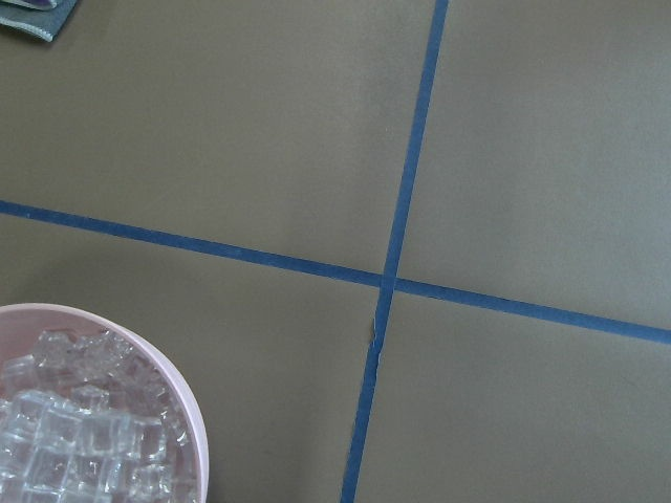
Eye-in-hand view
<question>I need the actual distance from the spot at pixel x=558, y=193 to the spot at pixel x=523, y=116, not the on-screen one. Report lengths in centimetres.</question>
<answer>6.7 cm</answer>
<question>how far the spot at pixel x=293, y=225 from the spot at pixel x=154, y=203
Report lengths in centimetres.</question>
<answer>11.1 cm</answer>
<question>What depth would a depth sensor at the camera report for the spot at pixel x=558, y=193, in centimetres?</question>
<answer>37.5 cm</answer>
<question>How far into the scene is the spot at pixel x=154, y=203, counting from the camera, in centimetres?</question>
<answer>38.3 cm</answer>
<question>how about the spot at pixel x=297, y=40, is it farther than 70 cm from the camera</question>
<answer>no</answer>
